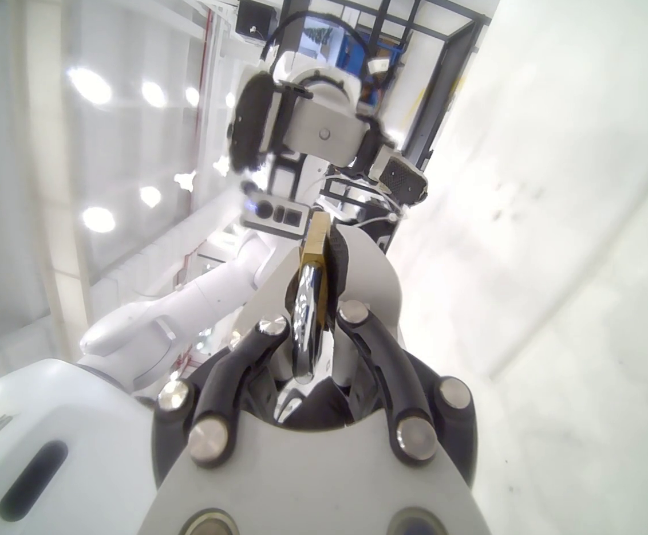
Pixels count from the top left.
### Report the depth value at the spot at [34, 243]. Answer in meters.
3.21

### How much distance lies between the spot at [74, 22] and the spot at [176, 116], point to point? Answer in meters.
1.85

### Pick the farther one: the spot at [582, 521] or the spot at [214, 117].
spot at [214, 117]

